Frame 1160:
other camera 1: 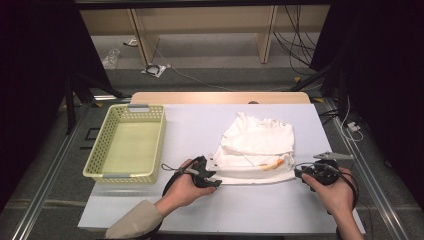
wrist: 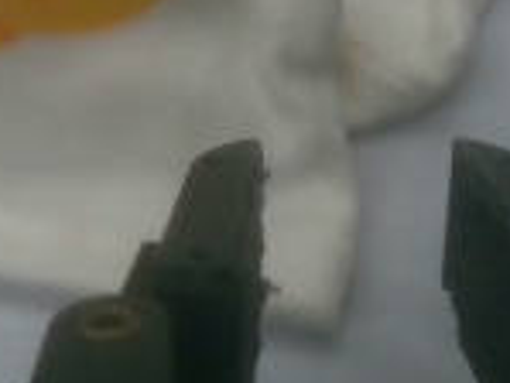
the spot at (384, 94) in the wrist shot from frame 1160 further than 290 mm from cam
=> No.
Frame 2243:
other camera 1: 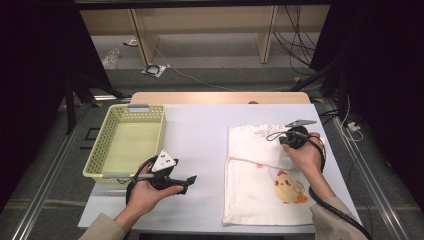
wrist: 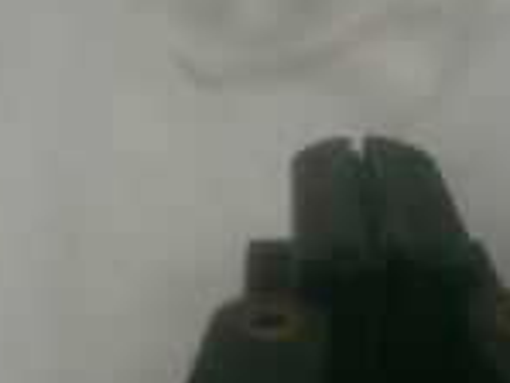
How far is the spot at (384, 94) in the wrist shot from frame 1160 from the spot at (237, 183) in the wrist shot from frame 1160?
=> About 51 mm.
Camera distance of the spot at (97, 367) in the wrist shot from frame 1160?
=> About 63 mm.
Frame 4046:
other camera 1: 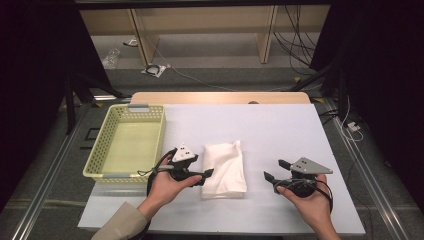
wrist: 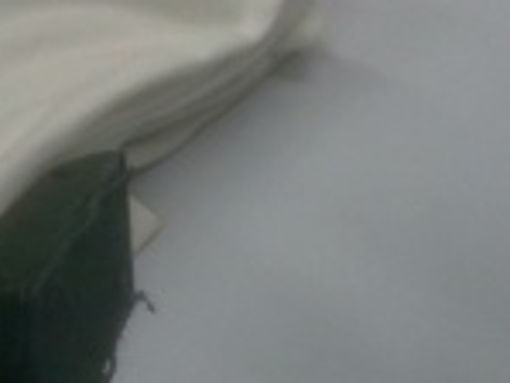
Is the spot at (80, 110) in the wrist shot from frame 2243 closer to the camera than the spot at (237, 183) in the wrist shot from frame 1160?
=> No.
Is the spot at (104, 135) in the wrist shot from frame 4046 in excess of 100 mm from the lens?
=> Yes.
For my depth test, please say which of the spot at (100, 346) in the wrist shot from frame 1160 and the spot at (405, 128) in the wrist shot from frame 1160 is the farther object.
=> The spot at (405, 128) in the wrist shot from frame 1160.
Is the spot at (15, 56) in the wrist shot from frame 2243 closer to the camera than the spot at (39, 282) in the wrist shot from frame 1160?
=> No.
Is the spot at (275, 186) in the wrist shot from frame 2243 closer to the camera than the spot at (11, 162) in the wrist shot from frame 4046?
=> Yes.
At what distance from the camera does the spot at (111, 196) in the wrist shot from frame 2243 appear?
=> About 147 mm.
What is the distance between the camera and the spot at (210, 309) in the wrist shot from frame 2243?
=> About 138 mm.
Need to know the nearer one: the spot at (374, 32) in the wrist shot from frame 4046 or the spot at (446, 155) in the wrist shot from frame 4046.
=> The spot at (446, 155) in the wrist shot from frame 4046.
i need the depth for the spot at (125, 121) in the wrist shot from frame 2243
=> About 152 mm.
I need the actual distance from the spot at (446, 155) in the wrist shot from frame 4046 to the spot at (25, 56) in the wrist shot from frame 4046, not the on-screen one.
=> About 123 mm.
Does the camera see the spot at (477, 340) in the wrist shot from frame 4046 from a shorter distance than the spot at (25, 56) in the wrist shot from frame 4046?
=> Yes.
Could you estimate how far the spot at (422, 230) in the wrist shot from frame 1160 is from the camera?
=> About 131 mm.
